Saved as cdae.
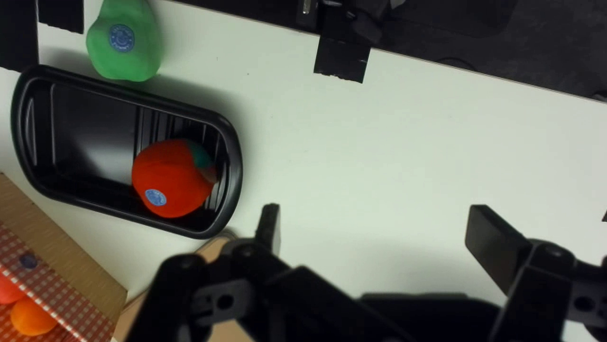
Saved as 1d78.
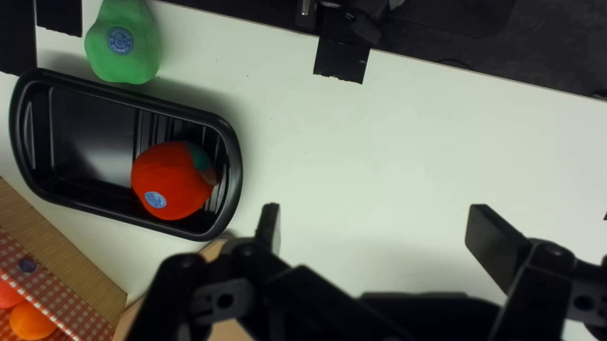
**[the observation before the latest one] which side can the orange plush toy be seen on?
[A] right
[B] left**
[B] left

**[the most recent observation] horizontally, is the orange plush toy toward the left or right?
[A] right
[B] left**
[B] left

